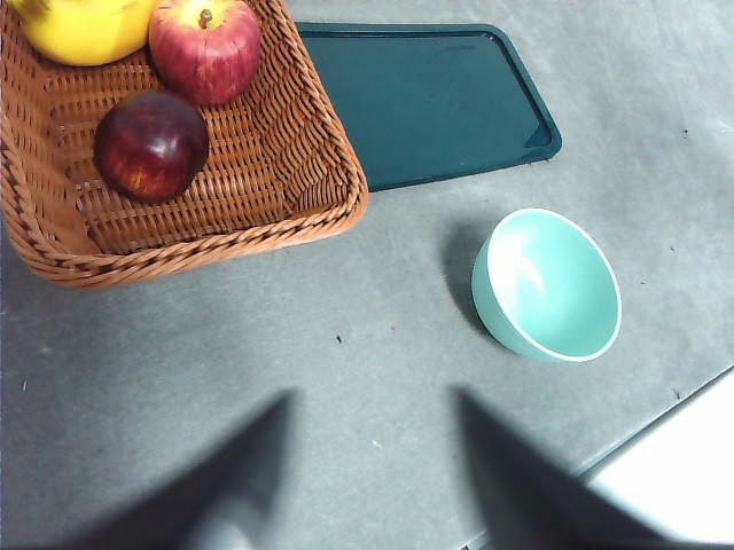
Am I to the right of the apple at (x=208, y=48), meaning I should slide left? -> yes
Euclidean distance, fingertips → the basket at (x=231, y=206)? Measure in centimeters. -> 26.7
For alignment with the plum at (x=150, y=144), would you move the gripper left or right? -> left
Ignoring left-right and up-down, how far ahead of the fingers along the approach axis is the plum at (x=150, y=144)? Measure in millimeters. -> 194
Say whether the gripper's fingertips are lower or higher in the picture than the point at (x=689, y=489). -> higher
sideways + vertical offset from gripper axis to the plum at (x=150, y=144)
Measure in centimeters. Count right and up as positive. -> [-12.7, 3.7]
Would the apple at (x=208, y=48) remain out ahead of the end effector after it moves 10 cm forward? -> yes
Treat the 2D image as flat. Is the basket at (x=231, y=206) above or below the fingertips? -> above
